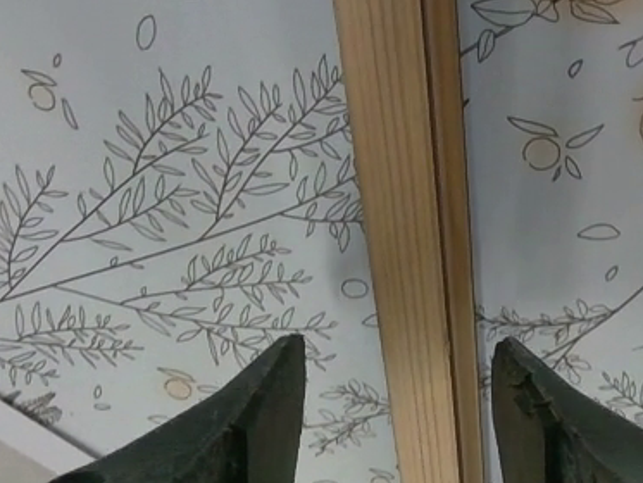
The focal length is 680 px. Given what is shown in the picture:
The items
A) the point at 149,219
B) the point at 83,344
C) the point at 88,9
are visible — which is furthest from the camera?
the point at 83,344

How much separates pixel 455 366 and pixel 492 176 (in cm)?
4.4

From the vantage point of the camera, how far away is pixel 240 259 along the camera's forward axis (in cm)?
16.9

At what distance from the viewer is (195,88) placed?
15.1 cm

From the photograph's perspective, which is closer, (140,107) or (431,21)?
(431,21)

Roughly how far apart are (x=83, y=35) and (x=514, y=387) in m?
0.114

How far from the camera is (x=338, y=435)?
0.189 meters

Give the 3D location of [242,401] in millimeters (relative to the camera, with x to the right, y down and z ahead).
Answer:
(-12, 25, 107)

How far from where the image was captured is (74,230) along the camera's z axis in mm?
175

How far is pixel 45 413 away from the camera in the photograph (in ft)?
0.679

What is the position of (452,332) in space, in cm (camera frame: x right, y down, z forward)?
(2.9, 2.0, 14.7)

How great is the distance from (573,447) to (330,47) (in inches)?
3.68

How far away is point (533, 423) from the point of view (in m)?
0.096

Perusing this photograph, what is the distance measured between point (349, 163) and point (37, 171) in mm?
75

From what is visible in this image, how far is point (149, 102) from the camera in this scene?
155 mm

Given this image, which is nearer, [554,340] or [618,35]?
[618,35]

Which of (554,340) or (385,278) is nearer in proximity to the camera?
(385,278)

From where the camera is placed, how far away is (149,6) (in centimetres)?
14.5

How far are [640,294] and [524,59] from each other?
0.062m

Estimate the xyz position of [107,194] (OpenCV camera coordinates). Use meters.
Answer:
(-0.050, -0.011, 0.168)

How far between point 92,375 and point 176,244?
2.10 inches

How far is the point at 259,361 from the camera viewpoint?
13.1 centimetres

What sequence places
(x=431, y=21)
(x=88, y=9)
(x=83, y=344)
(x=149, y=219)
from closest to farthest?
(x=431, y=21), (x=88, y=9), (x=149, y=219), (x=83, y=344)
